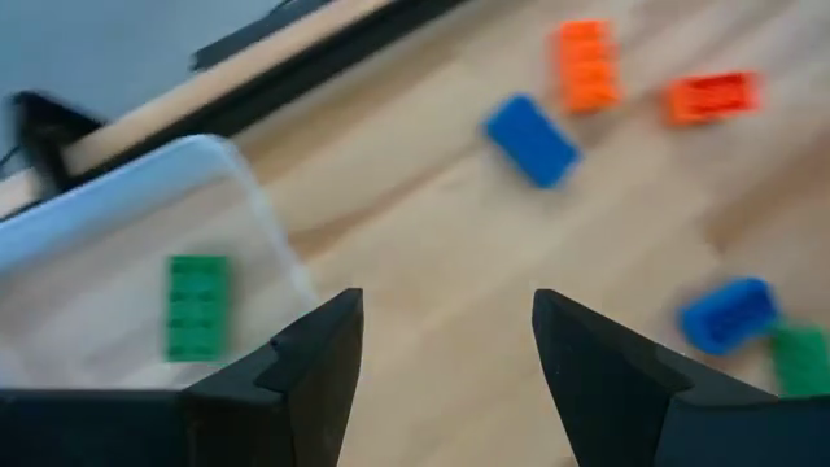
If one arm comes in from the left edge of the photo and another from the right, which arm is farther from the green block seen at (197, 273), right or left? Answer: right
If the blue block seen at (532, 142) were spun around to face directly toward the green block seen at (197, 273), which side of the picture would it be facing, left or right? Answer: left
